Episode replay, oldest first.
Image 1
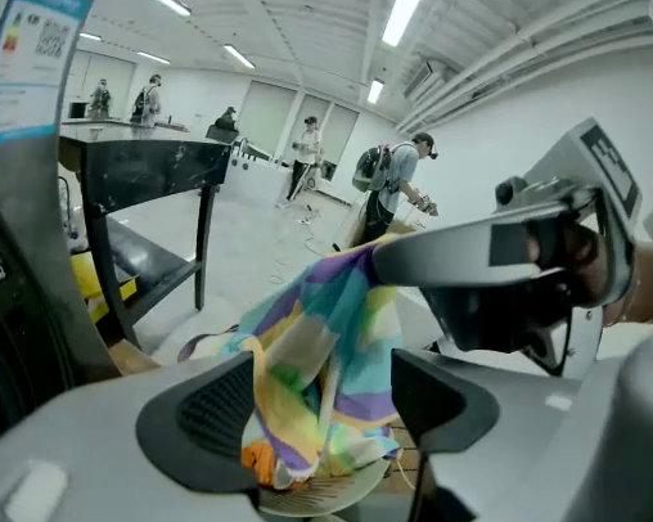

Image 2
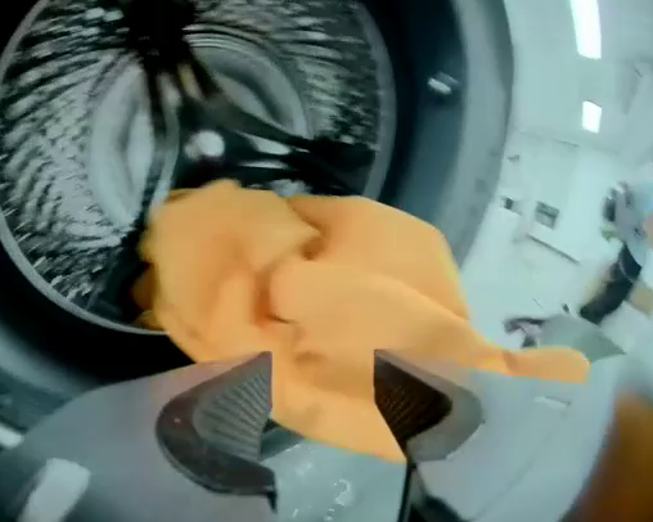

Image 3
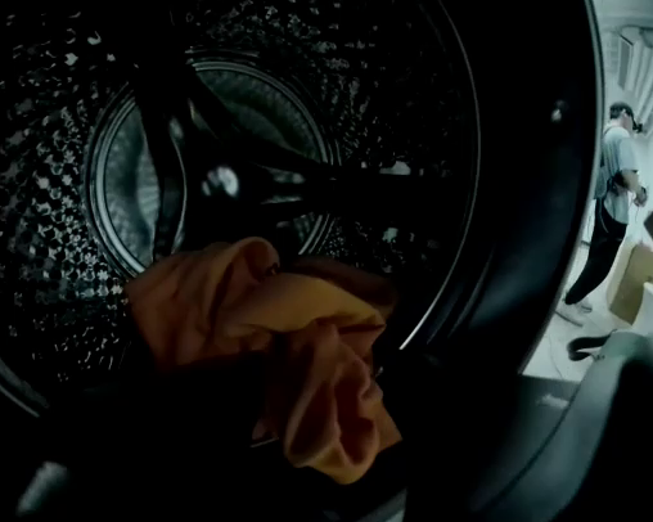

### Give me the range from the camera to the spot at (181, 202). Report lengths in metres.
Approximately 0.29 m

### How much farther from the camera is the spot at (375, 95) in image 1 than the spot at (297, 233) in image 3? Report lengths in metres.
2.60 m

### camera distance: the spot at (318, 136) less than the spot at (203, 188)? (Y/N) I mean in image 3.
N

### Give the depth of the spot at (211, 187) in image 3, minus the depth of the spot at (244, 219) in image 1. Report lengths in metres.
-1.88 m

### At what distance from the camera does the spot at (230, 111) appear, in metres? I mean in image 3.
Approximately 0.29 m

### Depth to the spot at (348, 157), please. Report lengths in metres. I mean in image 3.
Approximately 0.38 m

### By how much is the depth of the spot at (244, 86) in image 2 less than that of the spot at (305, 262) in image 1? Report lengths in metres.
1.60 m

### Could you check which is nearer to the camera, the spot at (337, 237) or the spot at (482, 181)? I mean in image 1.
The spot at (482, 181)

